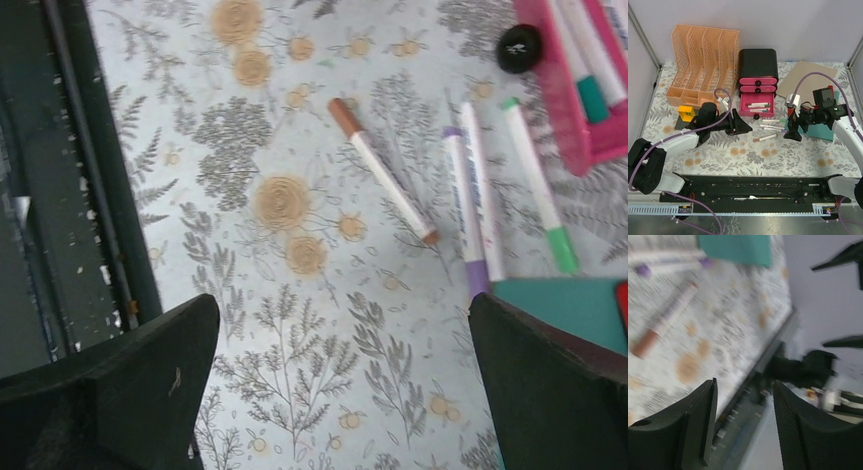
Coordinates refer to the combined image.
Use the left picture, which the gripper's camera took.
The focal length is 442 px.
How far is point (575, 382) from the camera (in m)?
0.081
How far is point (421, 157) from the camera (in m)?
0.310
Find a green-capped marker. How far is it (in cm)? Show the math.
Pixel: (536, 194)
Edge pixels: (512, 104), (571, 275)
Apparent size = √((571 − 512)² + (275 − 104)²) = 181 px
Real size ≈ 11.9 cm
Depth = focal length × real size ÷ apparent size = 442 × 11.9 ÷ 181 = 29.1 cm
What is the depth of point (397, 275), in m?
0.307
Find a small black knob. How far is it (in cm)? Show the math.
Pixel: (521, 46)
Edge pixels: (496, 49), (543, 49)
Apparent size = 543 − 496 = 47 px
Real size ≈ 2.8 cm
Depth = focal length × real size ÷ apparent size = 442 × 2.8 ÷ 47 = 26.3 cm
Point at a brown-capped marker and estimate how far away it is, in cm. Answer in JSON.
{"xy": [380, 171], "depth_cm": 30.8}
